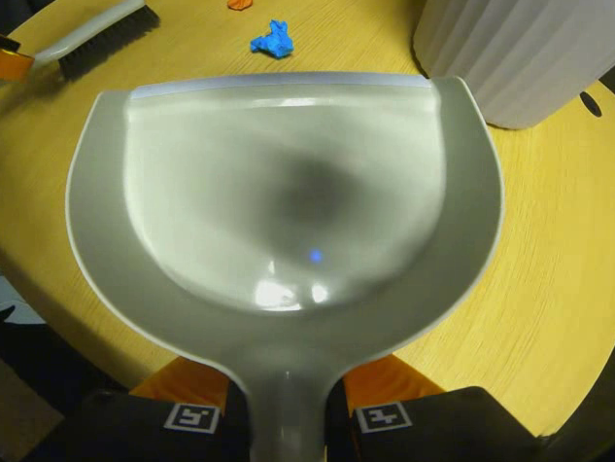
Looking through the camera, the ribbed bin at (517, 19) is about 0.130 m away.
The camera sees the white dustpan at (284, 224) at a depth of 0.160 m.
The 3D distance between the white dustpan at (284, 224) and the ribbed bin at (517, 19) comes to 0.228 m.
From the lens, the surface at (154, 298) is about 0.132 m away.
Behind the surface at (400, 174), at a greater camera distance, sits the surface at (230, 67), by 0.112 m.
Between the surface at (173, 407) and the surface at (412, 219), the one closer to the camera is the surface at (173, 407).
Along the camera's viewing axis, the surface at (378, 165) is 0.162 m out.
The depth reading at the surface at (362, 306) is 0.147 m.
